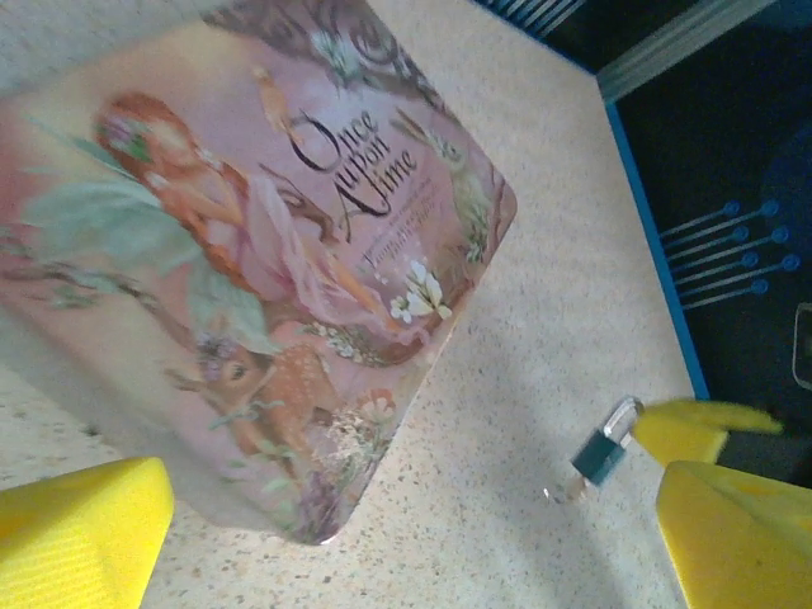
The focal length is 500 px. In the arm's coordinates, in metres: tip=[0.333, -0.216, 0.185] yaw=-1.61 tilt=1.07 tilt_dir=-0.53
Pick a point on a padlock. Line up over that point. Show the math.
Padlock: pixel (599, 454)
Going straight down, the gripper lands at: (228, 498)
Gap right in the picture ≈ 0.181 m
Gap up in the picture ≈ 0.026 m
Picture right, in the arm's axes = (cos(yaw), sin(yaw)) = (cos(-1.61), sin(-1.61)) = (-0.039, -0.999)
Picture up, in the arm's axes = (-sin(yaw), cos(yaw)) = (0.999, -0.039)
Move = gap right × picture right + gap up × picture up = 0.181 × (-0.039, -0.999) + 0.026 × (0.999, -0.039) = (0.019, -0.182) m
New position = tip + move = (0.333, -0.216) + (0.019, -0.182) = (0.352, -0.398) m
Length of the move = √(0.019² + (-0.182)²) = 0.183 m
Lined up to begin with (within 0.02 m)? 0.183 ≥ 0.02, so no
